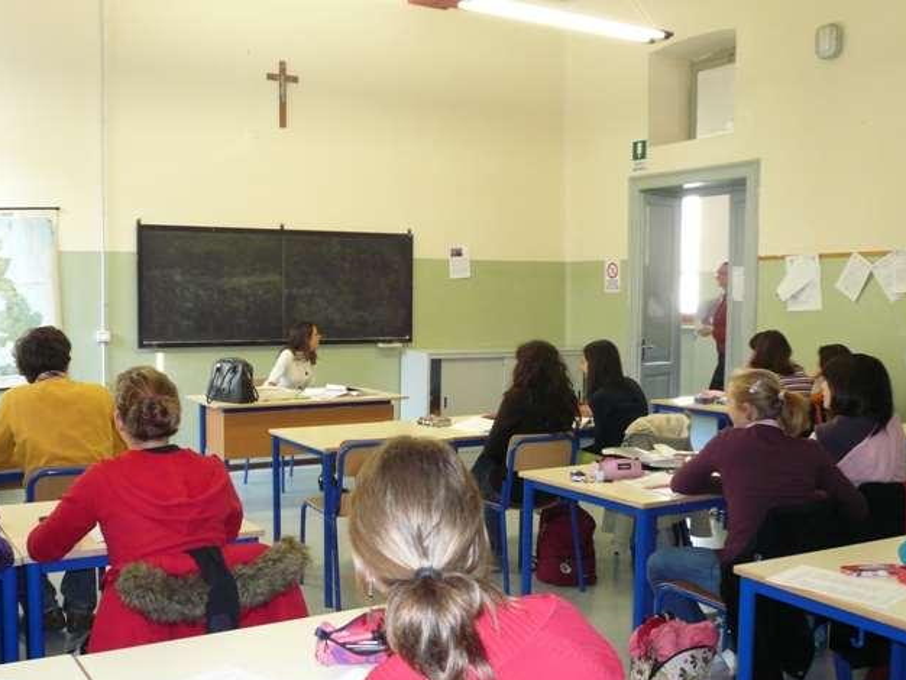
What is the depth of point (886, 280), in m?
6.58
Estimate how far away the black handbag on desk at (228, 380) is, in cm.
630.5
